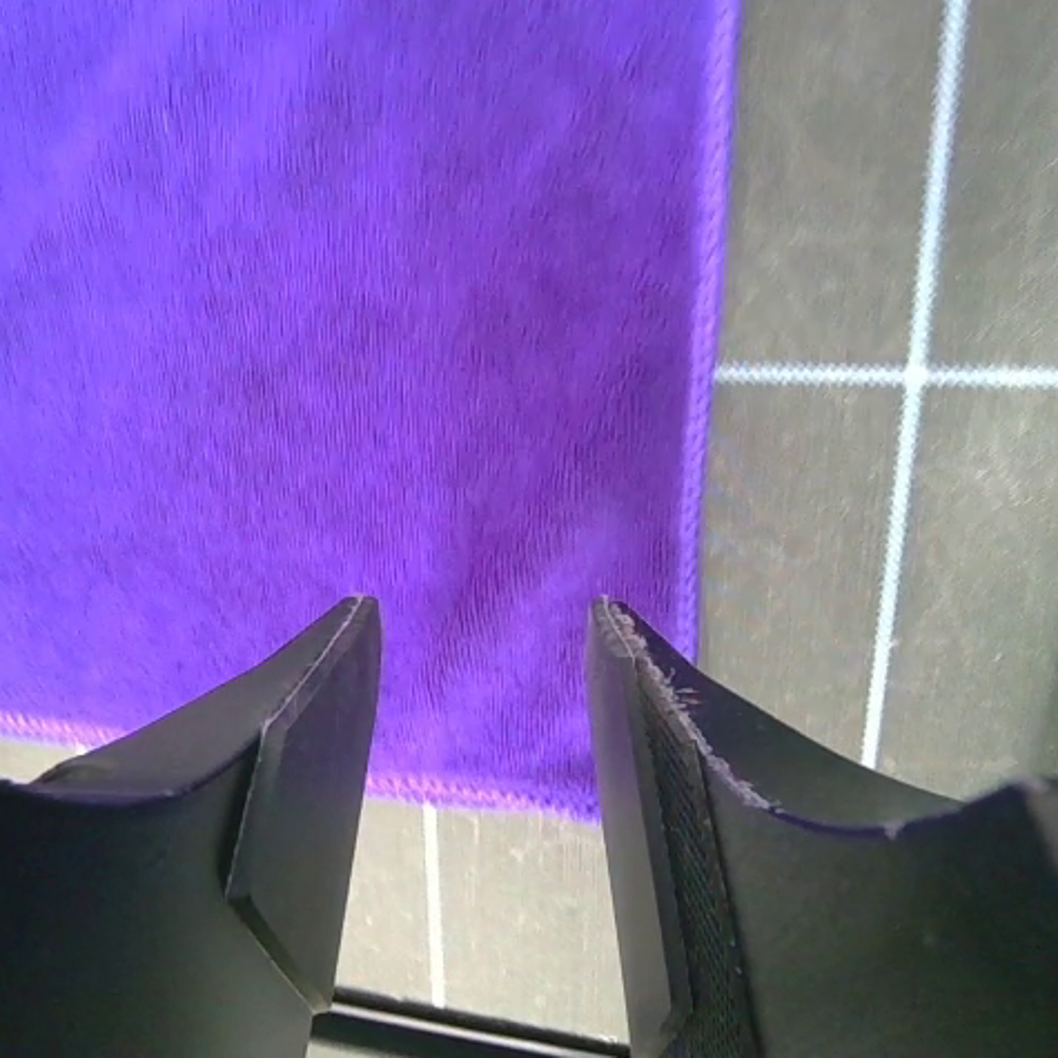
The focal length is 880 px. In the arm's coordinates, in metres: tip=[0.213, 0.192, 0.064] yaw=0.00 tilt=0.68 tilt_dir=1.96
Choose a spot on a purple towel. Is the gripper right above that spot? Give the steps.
Purple towel: at (212, 312)
Spot straight below the gripper: (545, 554)
Offset right in the image ≈ -0.078 m
Offset up in the image ≈ 0.051 m
Image right, in the arm's axes = (cos(yaw), sin(yaw)) = (cos(0.00), sin(0.00)) = (1.000, 0.000)
Image up, in the arm's axes = (-sin(yaw), cos(yaw)) = (0.000, 1.000)
Move = offset right * image right + offset up * image up = -0.078 * (1.000, 0.000) + 0.051 * (0.000, 1.000) = (-0.078, 0.051) m
Target = tip + move = (0.213, 0.192) + (-0.078, 0.051) = (0.135, 0.243) m
Distance to move = sqrt((-0.078)^2 + 0.051^2) = 0.093 m
Lined up (within 0.02 m)? 0.093 >= 0.02, so no
